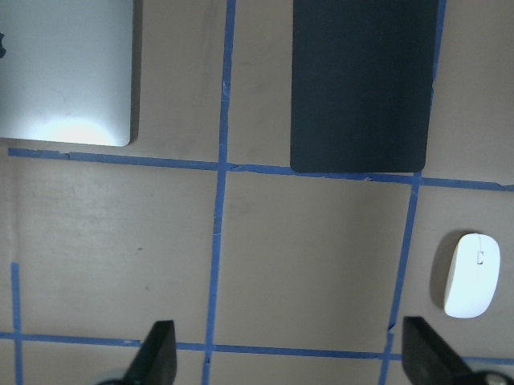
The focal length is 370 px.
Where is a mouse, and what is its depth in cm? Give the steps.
Pixel: (471, 282)
Opposite edges: (465, 317), (481, 234)
Apparent size = √((481 − 465)² + (317 − 234)²) = 85 px
Actual size ≈ 11.2 cm
Depth = focal length × actual size / apparent size = 370 × 11.2 / 85 = 48.8 cm
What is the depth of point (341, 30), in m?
0.419
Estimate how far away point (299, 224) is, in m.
0.463
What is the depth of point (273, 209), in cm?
45.8
